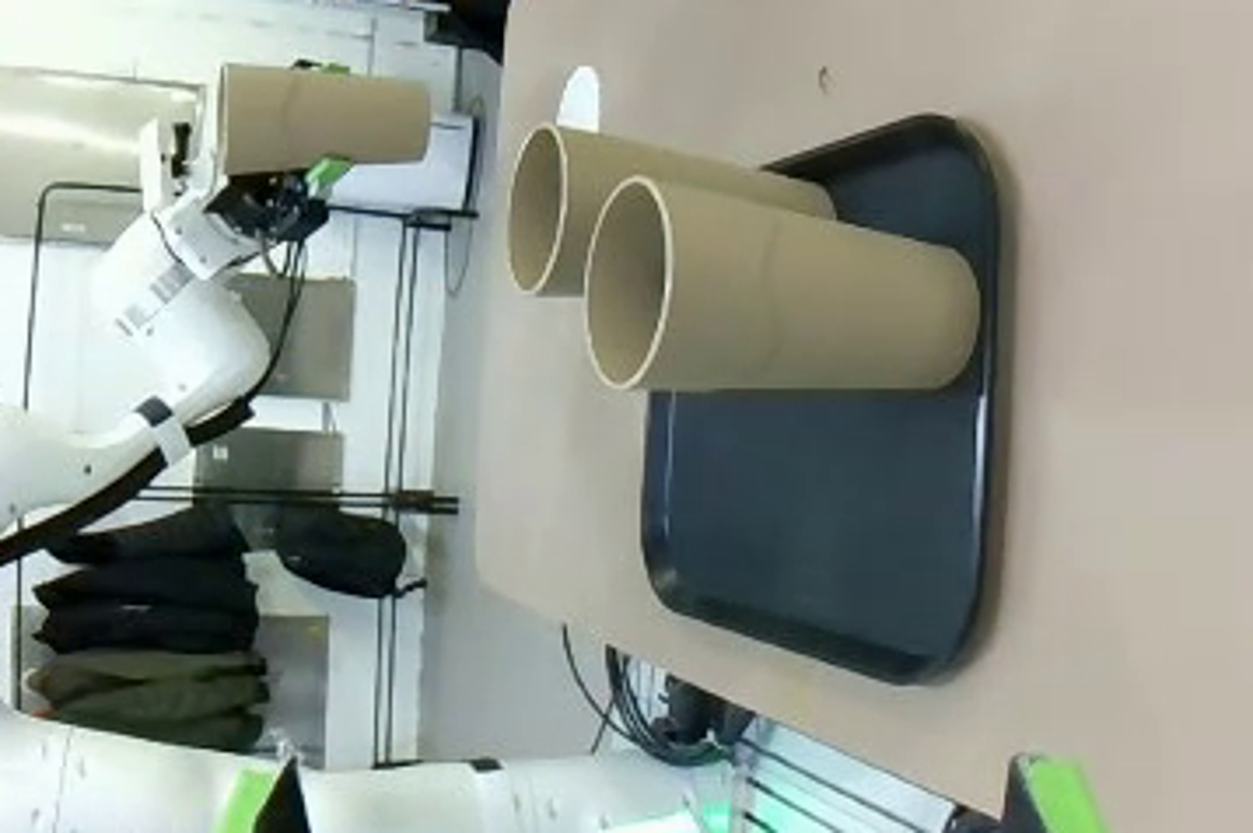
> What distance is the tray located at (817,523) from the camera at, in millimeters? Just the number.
658
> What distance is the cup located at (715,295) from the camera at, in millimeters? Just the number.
479
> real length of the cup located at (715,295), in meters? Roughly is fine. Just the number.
0.17
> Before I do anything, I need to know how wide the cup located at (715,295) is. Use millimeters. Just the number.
74
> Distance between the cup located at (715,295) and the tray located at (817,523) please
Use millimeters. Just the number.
214
